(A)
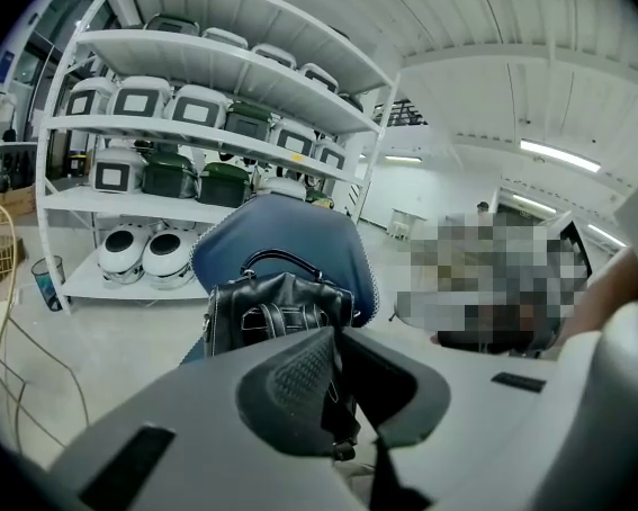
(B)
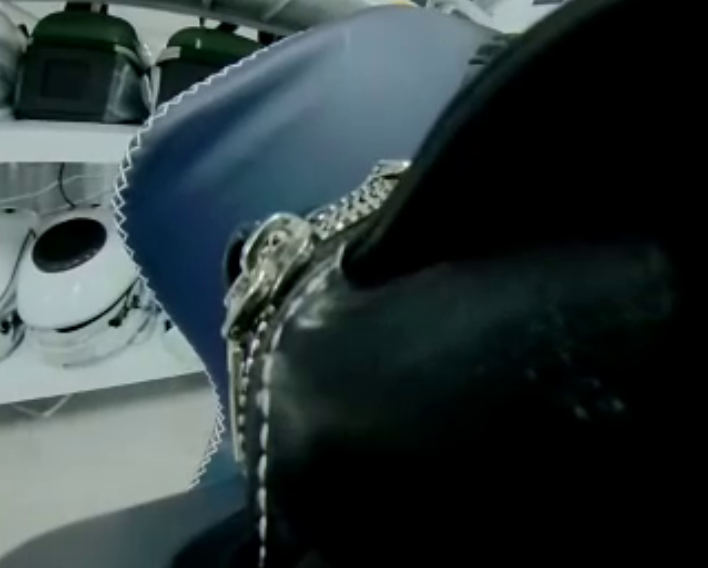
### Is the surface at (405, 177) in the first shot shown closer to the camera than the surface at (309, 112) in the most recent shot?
no

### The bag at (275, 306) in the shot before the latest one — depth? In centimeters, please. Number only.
25.1

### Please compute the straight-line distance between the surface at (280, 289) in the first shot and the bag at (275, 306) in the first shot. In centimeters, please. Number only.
3.0

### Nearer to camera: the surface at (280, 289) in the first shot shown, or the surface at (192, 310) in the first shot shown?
surface at (280, 289) in the first shot shown

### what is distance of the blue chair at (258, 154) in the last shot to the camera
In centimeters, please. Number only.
22.3

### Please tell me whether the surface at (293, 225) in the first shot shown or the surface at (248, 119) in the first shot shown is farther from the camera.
surface at (248, 119) in the first shot shown

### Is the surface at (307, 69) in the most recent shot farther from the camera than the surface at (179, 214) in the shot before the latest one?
no

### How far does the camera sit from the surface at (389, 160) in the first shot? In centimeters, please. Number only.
463.6

